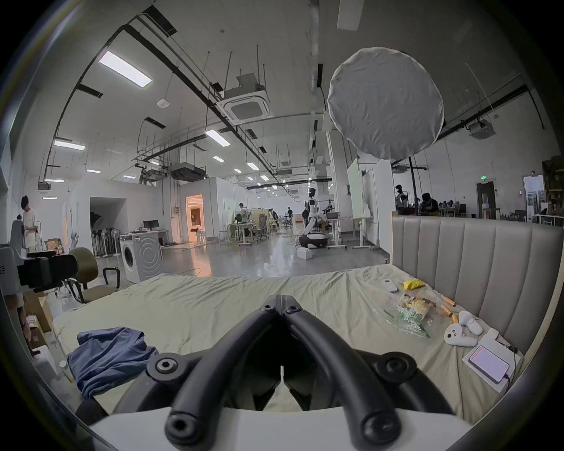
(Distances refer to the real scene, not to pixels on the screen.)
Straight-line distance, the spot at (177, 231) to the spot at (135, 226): 210 cm.
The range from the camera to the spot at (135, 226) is 527 cm.
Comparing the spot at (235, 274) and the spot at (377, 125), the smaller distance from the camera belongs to the spot at (377, 125).
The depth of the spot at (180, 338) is 46 cm.
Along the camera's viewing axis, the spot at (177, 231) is 698 cm out.
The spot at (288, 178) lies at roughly 799 cm from the camera.
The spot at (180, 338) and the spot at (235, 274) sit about 244 cm from each other.
